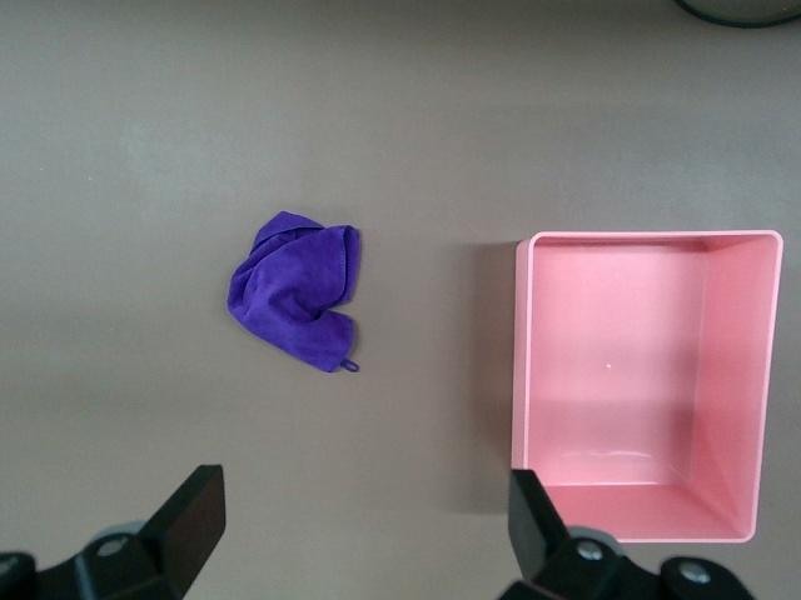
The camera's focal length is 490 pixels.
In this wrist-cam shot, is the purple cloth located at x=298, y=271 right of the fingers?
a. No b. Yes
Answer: a. No
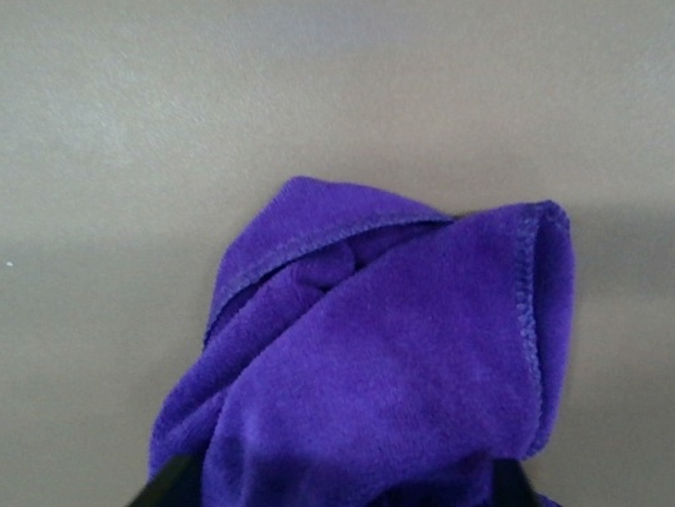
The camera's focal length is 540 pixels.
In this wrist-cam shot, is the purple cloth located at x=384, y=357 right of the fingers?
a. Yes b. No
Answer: a. Yes
